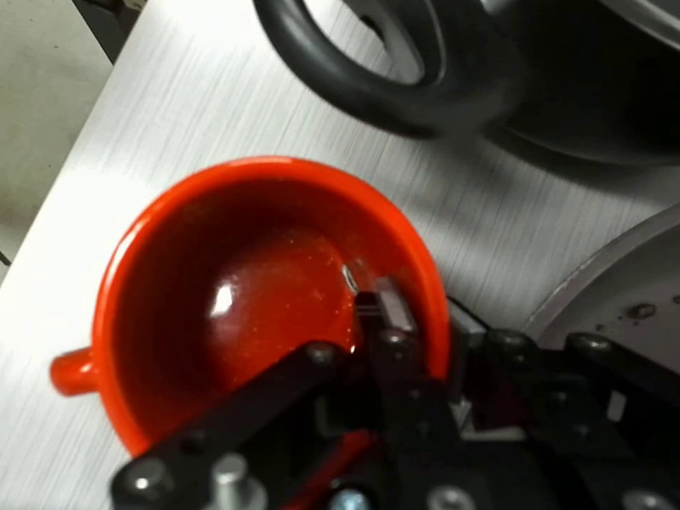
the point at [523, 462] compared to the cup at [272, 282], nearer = The point at [523, 462].
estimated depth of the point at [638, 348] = 23.7 cm.
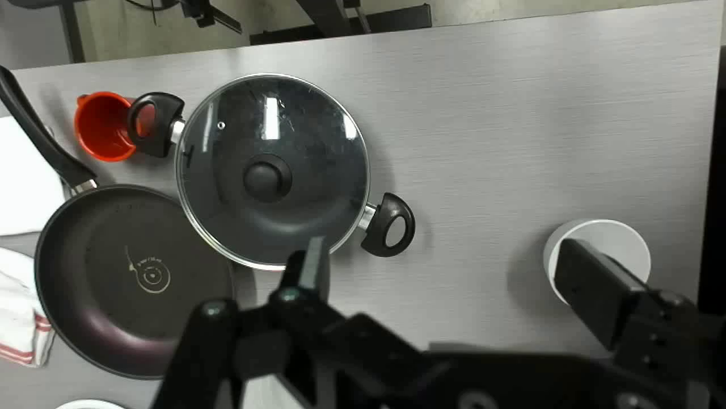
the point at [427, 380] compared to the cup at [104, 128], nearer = The point at [427, 380].
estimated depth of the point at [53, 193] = 64.2 cm.
